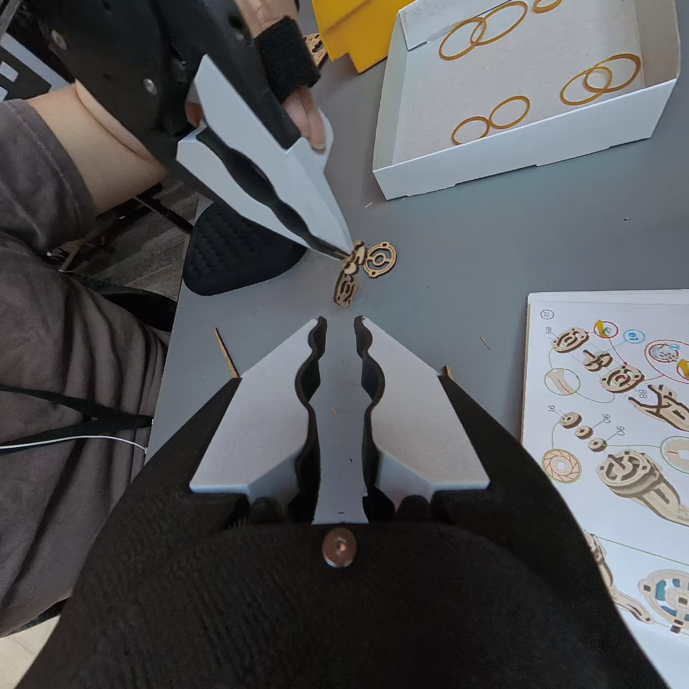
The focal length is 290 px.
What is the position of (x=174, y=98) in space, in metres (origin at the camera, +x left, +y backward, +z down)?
(0.078, -0.134, -0.113)

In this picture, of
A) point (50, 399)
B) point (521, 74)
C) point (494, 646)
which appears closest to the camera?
point (494, 646)

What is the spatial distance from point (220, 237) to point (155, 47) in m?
0.235

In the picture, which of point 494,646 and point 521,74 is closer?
point 494,646

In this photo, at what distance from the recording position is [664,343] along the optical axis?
14.1 centimetres

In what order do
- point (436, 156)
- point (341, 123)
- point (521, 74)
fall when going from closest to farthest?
point (436, 156), point (521, 74), point (341, 123)

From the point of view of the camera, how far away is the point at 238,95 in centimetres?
11.6

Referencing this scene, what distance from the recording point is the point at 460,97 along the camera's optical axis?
24.9cm

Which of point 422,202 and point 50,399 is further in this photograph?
point 50,399

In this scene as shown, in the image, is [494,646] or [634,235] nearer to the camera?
[494,646]

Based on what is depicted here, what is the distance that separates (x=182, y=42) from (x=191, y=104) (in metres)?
0.043

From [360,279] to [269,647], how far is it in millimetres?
228

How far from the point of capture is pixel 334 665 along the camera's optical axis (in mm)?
39

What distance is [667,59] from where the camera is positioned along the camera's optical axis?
15.8 centimetres

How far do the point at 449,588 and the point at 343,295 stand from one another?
18.5cm

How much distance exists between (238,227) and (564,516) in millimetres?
349

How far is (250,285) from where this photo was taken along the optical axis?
311 mm

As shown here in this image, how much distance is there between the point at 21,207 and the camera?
11.27 inches

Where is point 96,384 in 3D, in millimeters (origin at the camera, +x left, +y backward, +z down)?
(270, -317, 43)

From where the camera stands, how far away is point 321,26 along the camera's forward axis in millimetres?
282

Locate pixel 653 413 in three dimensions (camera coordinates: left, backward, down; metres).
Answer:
(-0.139, -0.131, 0.031)

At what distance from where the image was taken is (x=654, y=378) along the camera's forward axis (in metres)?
0.136

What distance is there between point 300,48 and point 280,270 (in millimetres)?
179
